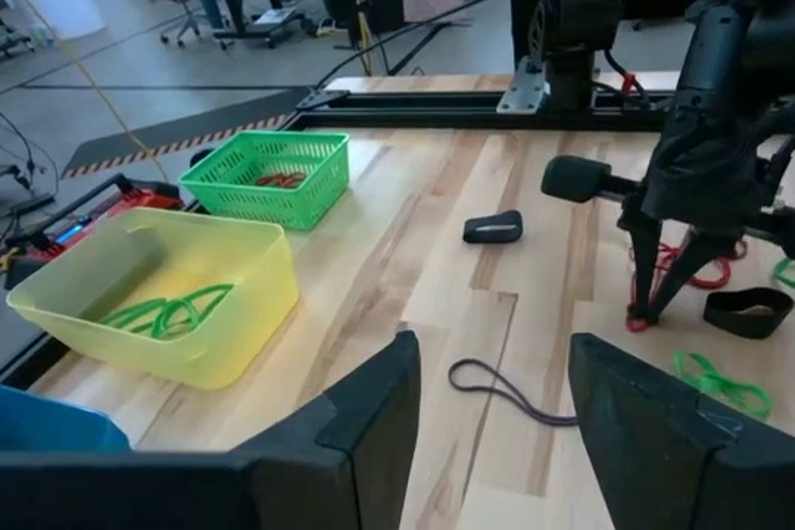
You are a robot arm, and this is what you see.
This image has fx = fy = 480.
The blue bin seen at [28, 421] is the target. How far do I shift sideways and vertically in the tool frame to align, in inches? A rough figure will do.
left 11 in and down 5 in
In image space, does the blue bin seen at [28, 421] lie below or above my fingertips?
below
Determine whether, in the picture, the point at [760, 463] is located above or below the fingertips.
below
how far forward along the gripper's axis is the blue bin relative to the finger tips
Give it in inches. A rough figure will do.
6 in
